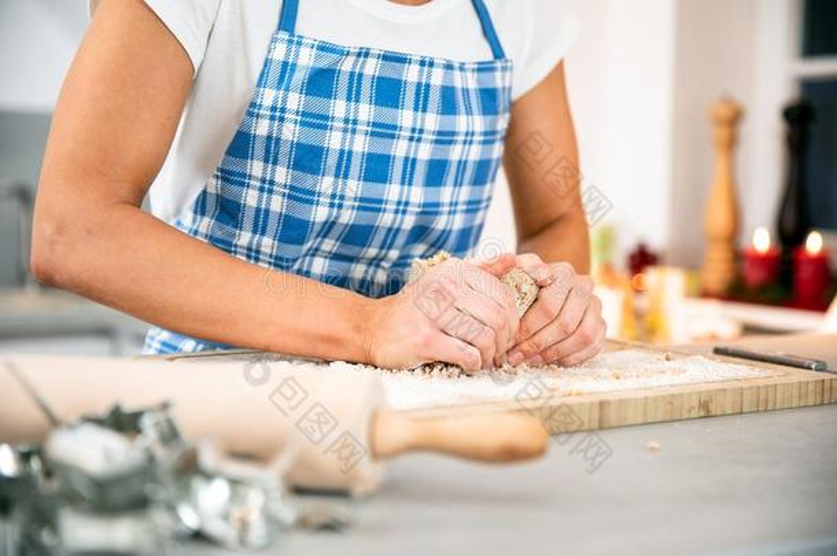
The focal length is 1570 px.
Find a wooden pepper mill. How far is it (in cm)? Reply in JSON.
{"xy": [722, 203], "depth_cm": 249.8}
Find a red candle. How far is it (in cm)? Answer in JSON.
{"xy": [811, 271], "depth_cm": 228.4}
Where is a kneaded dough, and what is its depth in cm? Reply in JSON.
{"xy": [508, 279], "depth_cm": 116.8}
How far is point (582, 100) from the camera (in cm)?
275.9
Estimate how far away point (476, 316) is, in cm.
110.4
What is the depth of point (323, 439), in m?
0.873
